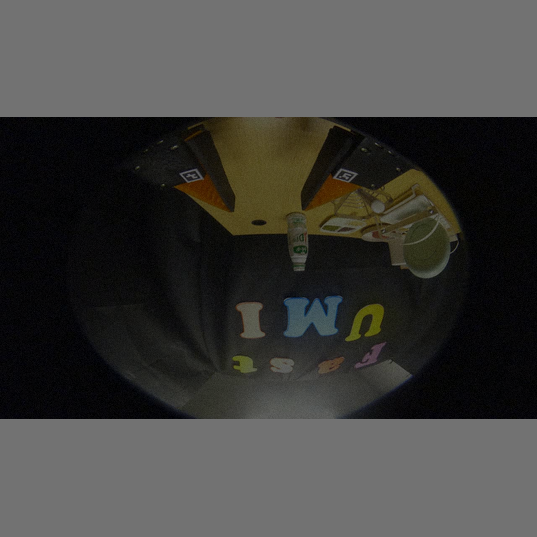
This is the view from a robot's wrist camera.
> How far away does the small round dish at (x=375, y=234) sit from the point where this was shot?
Approx. 17.2 inches.
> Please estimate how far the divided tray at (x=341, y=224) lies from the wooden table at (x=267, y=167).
Approx. 13.6 inches.
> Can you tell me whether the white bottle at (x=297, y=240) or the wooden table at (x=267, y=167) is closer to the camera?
The wooden table.
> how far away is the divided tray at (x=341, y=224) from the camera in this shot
Approx. 15.5 inches.
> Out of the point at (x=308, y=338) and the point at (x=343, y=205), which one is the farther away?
The point at (x=308, y=338).
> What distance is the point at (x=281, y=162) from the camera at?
Approx. 5.7 inches.
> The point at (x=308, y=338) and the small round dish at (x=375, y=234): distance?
Approx. 30.7 inches.
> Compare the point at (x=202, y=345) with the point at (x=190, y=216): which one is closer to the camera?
The point at (x=190, y=216).
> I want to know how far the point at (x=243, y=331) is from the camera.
Approx. 31.0 inches.
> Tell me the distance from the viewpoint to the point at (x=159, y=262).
Approx. 18.3 inches.
